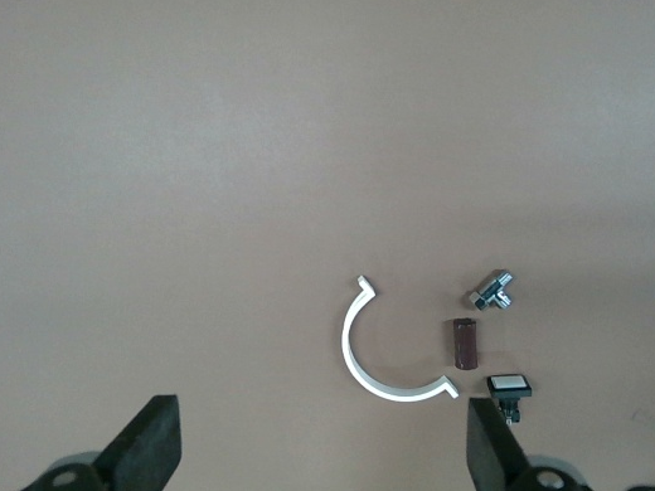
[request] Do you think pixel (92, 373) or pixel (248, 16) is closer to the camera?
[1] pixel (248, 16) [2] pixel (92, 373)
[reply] [1]
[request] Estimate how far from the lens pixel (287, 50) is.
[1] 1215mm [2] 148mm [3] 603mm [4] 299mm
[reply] [3]
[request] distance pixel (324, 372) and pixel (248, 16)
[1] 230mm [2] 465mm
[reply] [2]
